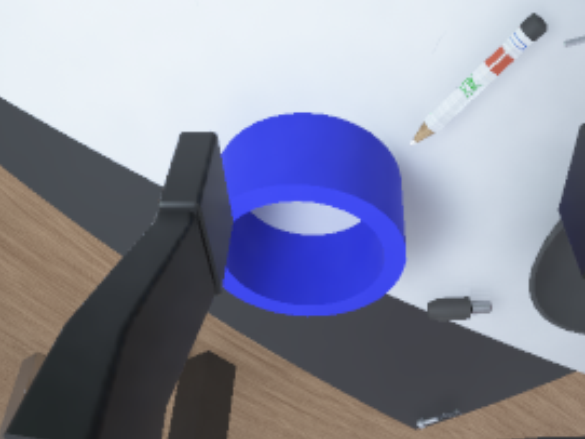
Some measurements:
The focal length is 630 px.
1. How far into the scene is the pencil at x=482, y=76, counting from the camera?
(1) 39.4cm
(2) 25.4cm
2
2. Work out whether the surface at x=201, y=111 or the surface at x=98, y=245 is the more distant one.
(1) the surface at x=201, y=111
(2) the surface at x=98, y=245
2
3. the depth at the surface at x=372, y=31?
(1) 25.3cm
(2) 77.7cm
(3) 44.3cm
(4) 136.1cm
1
4. Estimate how far from the lens the surface at x=519, y=219 is.
(1) 4.6cm
(2) 17.1cm
(3) 33.1cm
(4) 8.9cm
3
5. At what distance from the camera does the surface at x=558, y=254 appear?
(1) 33.2cm
(2) 65.3cm
(3) 128.4cm
1
6. How far does the surface at x=100, y=91 lie from the point of view of this shot?
(1) 28.9cm
(2) 18.0cm
1
7. Camera-to-surface at x=206, y=377 range?
(1) 766.8cm
(2) 362.6cm
(3) 171.5cm
(4) 1621.5cm
3
8. Between the pencil at x=482, y=76 and the surface at x=206, y=377, how far is it?
(1) 233.9cm
(2) 157.9cm
2
